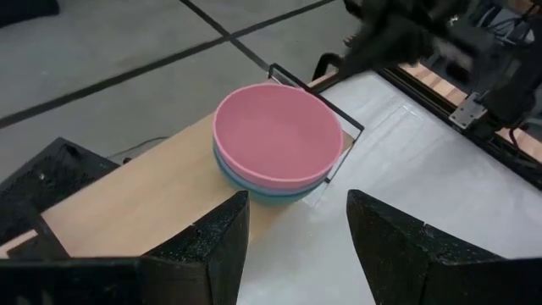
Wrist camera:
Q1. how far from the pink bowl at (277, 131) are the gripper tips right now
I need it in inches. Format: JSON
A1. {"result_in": 10.1}

